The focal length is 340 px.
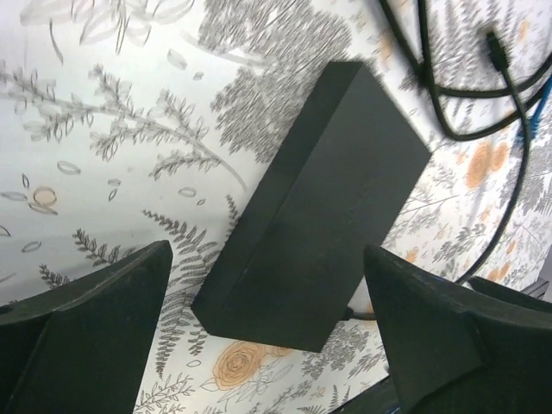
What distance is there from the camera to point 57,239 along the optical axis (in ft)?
0.454

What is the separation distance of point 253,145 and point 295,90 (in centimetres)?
3.8

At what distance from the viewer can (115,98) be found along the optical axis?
134 mm

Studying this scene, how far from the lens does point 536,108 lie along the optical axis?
34.5cm

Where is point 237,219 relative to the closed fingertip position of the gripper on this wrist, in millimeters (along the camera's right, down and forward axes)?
(-16, -13, 38)

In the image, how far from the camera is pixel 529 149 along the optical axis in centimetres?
34.1

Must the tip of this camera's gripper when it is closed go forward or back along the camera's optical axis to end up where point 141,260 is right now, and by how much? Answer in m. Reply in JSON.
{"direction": "back", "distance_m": 0.031}

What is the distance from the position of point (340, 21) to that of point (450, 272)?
308 mm

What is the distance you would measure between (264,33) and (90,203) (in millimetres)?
111

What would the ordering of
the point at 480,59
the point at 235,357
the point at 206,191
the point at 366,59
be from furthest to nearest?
the point at 480,59
the point at 235,357
the point at 366,59
the point at 206,191

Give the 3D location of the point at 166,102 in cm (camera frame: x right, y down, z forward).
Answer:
(-4.4, -4.7, 14.5)

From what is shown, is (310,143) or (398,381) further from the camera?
(310,143)

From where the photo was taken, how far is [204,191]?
0.170 meters

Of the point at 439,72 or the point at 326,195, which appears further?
the point at 439,72

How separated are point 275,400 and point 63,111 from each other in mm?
248

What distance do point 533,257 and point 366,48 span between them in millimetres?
545

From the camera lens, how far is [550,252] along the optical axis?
0.602 meters

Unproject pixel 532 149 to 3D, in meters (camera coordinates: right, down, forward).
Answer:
(0.314, -0.072, 0.399)

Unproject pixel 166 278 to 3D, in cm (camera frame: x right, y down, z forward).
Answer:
(-4.5, 3.0, 14.7)

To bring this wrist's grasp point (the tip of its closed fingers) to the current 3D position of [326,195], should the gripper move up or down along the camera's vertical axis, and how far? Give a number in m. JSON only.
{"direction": "up", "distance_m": 0.026}

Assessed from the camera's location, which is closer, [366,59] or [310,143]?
[310,143]

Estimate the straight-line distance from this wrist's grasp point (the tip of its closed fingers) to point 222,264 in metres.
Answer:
0.042

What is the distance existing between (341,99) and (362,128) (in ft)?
0.076

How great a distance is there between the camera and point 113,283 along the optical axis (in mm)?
97

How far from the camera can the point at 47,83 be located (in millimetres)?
120

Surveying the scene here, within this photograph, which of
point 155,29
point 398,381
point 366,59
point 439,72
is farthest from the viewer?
point 439,72

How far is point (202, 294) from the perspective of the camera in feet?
0.601
